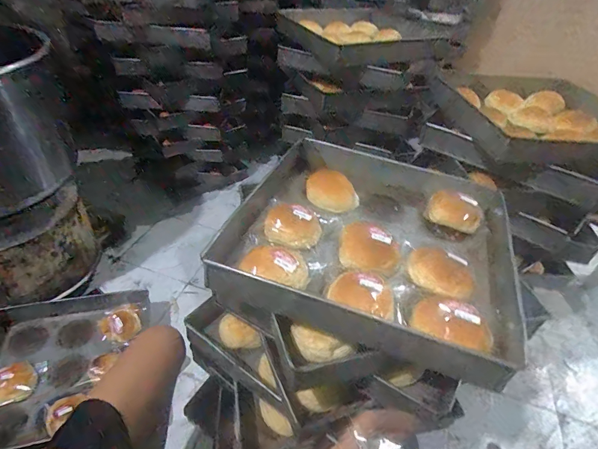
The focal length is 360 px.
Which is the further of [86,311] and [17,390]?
[86,311]

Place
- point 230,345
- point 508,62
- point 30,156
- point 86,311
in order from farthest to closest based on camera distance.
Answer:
point 508,62, point 86,311, point 30,156, point 230,345

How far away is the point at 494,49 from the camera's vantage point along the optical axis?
201.0 cm

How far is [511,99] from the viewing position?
0.926m

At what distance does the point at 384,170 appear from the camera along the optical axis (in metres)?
0.780

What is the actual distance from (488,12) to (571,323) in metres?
1.526

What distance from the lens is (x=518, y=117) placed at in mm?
905

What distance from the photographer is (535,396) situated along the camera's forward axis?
3.435 ft

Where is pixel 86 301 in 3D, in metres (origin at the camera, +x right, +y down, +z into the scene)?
(-0.603, 0.220, 1.007)

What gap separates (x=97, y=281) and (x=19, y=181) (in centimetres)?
51.2

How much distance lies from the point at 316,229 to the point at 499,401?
0.837 m

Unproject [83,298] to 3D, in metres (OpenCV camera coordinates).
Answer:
(-0.612, 0.211, 1.005)

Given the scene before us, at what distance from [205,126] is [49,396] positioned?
98.4cm

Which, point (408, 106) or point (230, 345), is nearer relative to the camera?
point (230, 345)

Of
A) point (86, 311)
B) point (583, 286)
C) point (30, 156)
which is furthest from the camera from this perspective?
point (583, 286)

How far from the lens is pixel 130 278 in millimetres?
1203

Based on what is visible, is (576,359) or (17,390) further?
(576,359)

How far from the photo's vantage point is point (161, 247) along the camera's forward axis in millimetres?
1322

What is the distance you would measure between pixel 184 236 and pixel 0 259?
574 millimetres

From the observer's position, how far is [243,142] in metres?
1.593

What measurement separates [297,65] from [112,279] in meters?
0.895

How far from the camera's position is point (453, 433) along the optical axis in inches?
37.74

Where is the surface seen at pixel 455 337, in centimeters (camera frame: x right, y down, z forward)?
(18.8, 13.7, 44.4)
